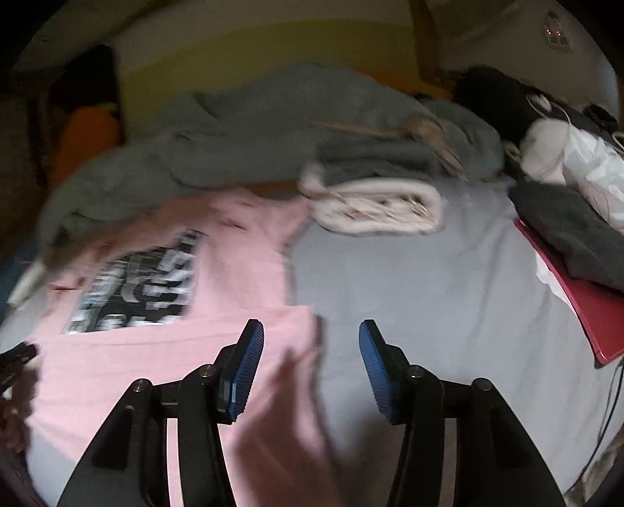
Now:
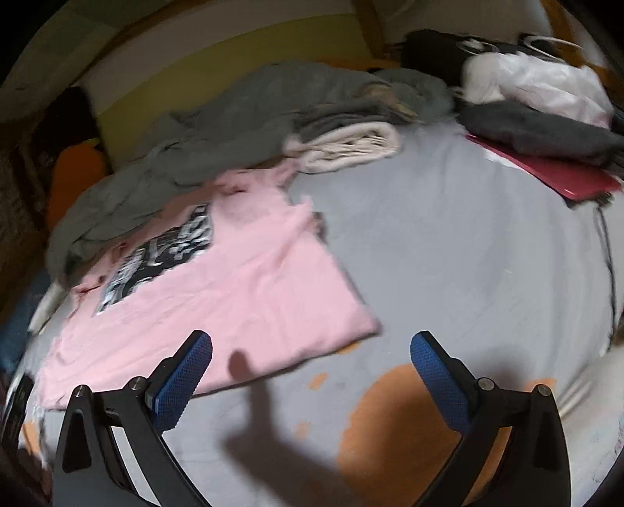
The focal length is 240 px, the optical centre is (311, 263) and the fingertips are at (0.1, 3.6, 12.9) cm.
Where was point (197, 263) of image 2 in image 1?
[166, 332]
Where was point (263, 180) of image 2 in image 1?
[266, 226]
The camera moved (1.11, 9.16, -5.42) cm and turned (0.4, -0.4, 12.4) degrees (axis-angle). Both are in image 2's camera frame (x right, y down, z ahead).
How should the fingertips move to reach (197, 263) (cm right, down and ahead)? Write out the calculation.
Same point in image 1: (166, 332)
Lens distortion: too large to triangulate
Depth by eye ~ 22.4 cm
Right of the camera ~ -11.6 cm
Down from the camera ~ 0.0 cm
From the fingertips = (right, down, depth) - fingertips = (-11.6, 0.0, 22.4) - (0.1, 3.6, 12.9) = (-11.7, -3.6, 9.5) cm
Would the fingertips close on that exact spot? no
